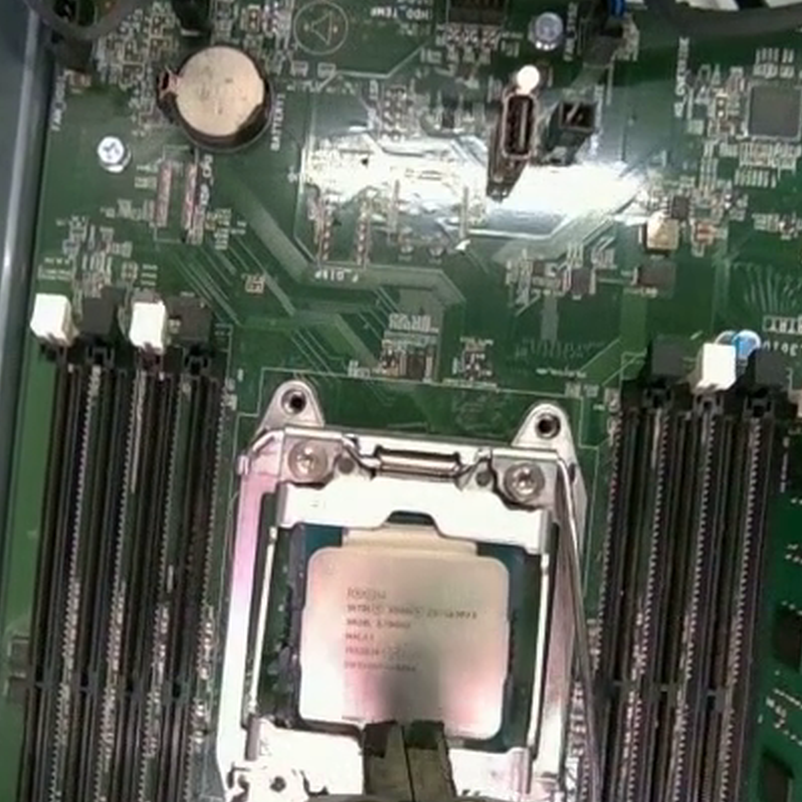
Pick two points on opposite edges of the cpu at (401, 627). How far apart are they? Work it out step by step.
Physical size ≈ 4.5 cm
Edges: (301, 618), (509, 638)
Size in the image = √((509 - 301)² + (638 - 618)²) = 209 px
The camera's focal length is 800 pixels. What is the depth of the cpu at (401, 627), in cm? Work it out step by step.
Depth = focal length × physical size / size in the image = 800 × 4.5 / 209 = 17.2 cm
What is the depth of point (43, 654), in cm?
17.8
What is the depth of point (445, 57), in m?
0.179
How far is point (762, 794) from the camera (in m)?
0.163
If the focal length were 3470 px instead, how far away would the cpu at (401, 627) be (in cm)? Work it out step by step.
Depth = focal length × physical size / size in the image = 3470 × 4.5 / 209 = 74.7 cm
